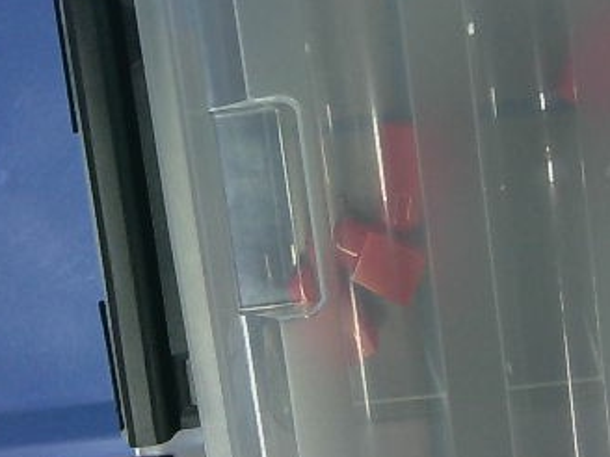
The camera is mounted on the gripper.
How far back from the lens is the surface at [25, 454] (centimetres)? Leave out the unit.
52
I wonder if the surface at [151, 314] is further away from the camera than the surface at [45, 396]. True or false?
False
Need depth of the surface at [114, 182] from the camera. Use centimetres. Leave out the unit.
32
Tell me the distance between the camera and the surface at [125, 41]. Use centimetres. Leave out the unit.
31
